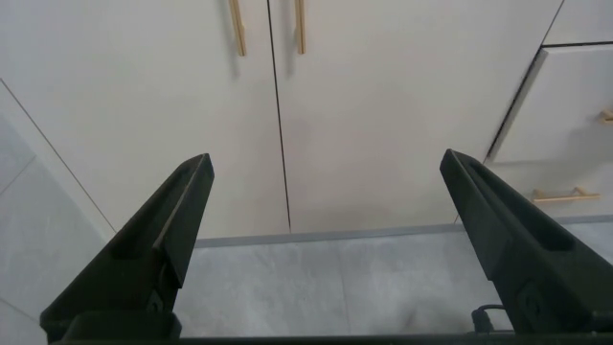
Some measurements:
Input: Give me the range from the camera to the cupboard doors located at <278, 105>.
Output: 49.5 centimetres
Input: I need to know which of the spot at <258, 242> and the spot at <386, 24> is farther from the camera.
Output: the spot at <258, 242>
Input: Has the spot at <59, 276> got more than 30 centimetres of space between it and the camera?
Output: yep
